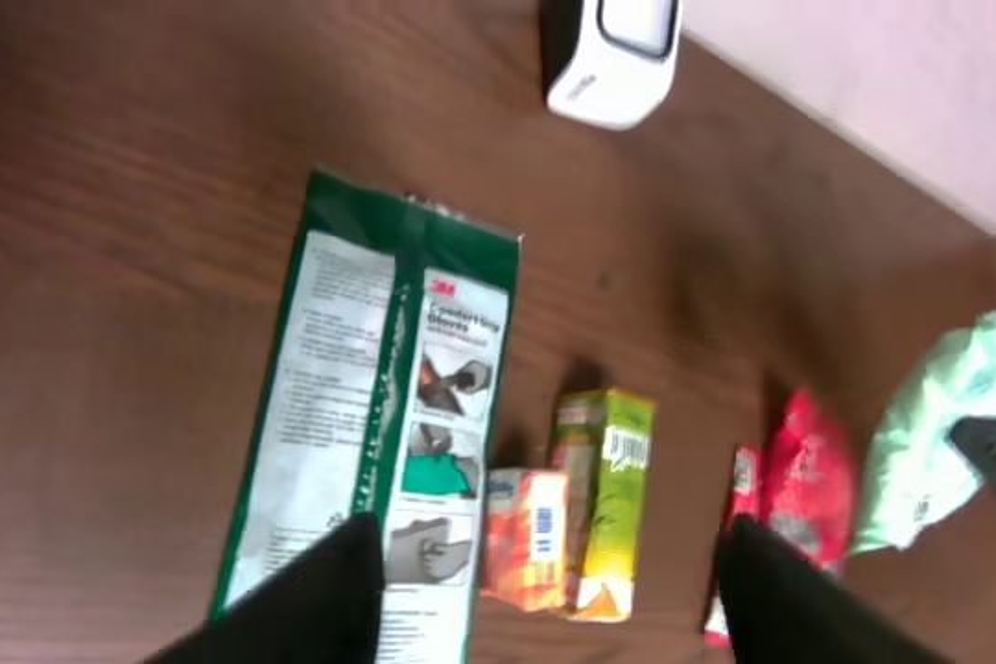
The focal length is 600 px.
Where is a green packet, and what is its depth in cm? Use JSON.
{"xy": [397, 305], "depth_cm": 35.2}
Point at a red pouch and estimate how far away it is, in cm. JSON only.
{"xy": [806, 509], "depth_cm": 50.0}
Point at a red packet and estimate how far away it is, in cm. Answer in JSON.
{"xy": [746, 478], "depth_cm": 49.4}
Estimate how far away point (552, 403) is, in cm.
41.2
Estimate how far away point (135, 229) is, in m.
0.293
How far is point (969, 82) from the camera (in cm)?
60.9
